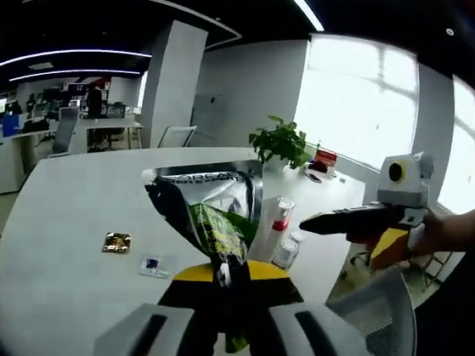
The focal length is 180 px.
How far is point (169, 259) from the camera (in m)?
0.34
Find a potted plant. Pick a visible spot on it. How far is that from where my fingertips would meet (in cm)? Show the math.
Where the fingertips would meet: at (222, 249), depth ≈ 12.4 cm
Potted plant: at (279, 147), depth ≈ 99.4 cm
Forward = object depth − fingertip depth = 99.4 − 12.4 = 87.0 cm
Right of the fingertips ≈ 31.3 cm
Down from the fingertips ≈ -24.2 cm
Total distance = √(forward² + right² + down²) = √(87.0² + 31.3² + (-24.2)²) = 95.6 cm
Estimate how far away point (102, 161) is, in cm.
75.4
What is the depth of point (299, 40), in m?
2.02
